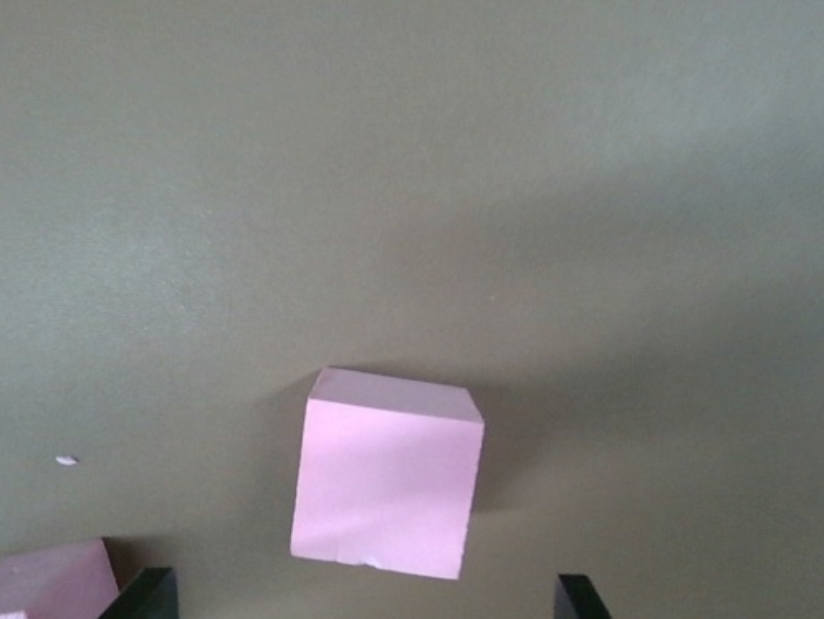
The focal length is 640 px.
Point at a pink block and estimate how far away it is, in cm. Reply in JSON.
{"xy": [389, 462], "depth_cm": 22.4}
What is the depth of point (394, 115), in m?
0.26
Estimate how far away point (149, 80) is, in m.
0.26
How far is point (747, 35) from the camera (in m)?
0.26
